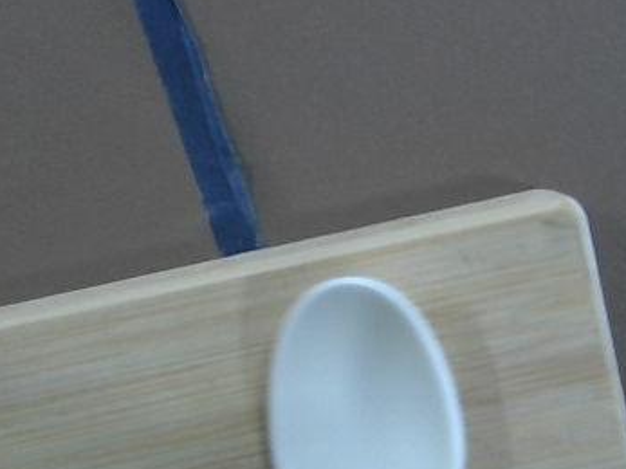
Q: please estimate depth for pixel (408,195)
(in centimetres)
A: 17.0
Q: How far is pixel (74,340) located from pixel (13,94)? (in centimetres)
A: 5.1
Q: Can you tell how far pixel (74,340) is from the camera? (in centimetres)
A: 15.6
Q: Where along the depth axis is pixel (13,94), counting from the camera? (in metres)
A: 0.166
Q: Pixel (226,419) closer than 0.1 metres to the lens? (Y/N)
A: N
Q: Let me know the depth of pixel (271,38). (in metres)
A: 0.166
